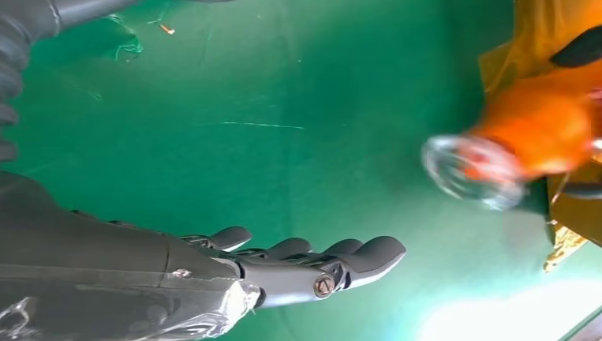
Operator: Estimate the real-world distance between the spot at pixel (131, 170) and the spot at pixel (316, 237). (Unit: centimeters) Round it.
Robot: Roughly 14 centimeters.
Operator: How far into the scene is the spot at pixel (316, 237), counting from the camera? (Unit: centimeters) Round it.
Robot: About 27 centimeters from the camera.
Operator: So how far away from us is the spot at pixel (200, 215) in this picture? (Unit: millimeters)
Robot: Roughly 226 millimeters.
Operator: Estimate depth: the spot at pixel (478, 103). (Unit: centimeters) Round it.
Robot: Approximately 28 centimeters.
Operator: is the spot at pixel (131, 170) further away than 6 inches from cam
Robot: yes
